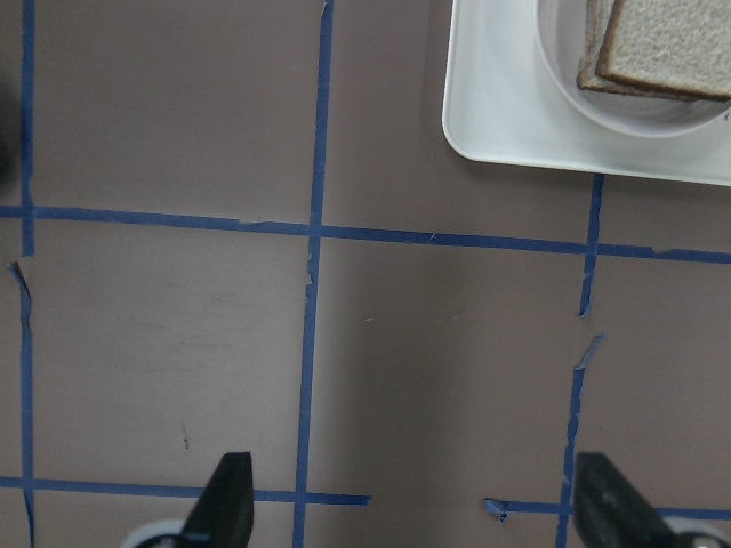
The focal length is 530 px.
(1) How far away from the viewer does the point at (562, 159) sit?
[a] 74.0cm
[b] 45.2cm
Solution: [b] 45.2cm
(2) Checking: how far is the point at (692, 457) from my camera right now?
[a] 163.5cm
[b] 88.7cm
[c] 48.1cm
Solution: [c] 48.1cm
(3) How far from the camera would you say the point at (15, 123) is?
[a] 21.7cm
[b] 10.8cm
[c] 87.9cm
[d] 43.6cm
Solution: [d] 43.6cm
(4) Does the point at (166, 436) sit beyond the 110cm mark from the camera?
[a] No
[b] Yes
Solution: [a] No
(5) how far away is the point at (340, 259) from the camera in this shot
[a] 12.8cm
[b] 24.2cm
[c] 45.7cm
[d] 86.5cm
Solution: [c] 45.7cm
(6) How far is it from the point at (562, 159) over to the point at (692, 457)?
[a] 58.8cm
[b] 15.0cm
[c] 29.7cm
[d] 116.6cm
Solution: [c] 29.7cm
